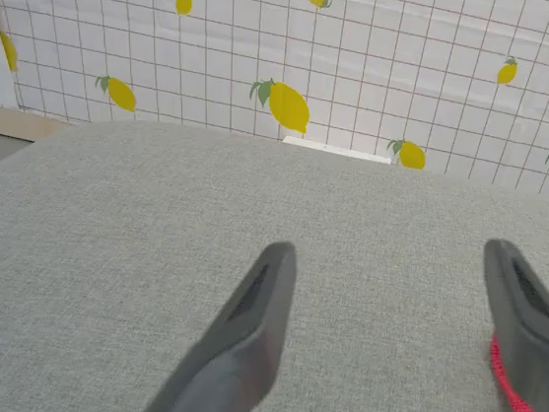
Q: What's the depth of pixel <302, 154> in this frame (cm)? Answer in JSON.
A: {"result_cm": 44.1}
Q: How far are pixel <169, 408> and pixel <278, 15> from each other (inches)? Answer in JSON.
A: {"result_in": 34.6}
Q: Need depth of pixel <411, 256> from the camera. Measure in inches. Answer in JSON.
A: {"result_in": 11.7}
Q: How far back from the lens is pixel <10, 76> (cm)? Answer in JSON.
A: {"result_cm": 109.0}
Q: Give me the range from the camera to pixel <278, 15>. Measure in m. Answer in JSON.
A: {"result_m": 0.870}
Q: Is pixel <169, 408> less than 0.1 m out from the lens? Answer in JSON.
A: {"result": true}
